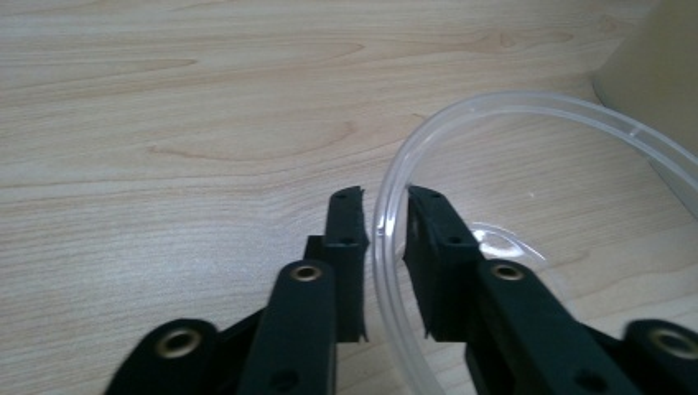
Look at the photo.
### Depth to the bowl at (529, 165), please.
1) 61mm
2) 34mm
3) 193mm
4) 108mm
3

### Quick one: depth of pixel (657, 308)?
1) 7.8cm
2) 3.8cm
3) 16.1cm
3

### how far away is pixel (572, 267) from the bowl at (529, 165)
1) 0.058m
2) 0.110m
1

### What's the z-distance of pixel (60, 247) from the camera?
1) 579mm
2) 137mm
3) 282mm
2

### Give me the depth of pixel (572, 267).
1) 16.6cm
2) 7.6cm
1

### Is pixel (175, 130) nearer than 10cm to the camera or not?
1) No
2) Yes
1

